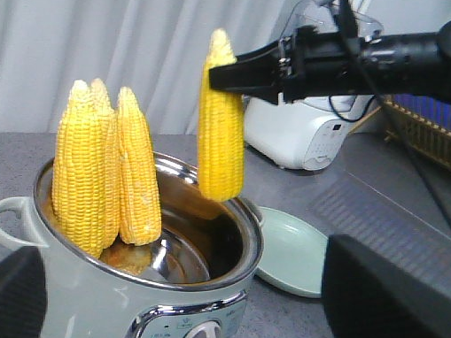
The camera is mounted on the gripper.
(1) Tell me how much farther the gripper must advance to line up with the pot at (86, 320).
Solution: 19.4 cm in the pointing direction.
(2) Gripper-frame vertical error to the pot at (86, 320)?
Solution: The gripper should go 18.7 cm down.
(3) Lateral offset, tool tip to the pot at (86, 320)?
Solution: Looks like 7.6 cm left.
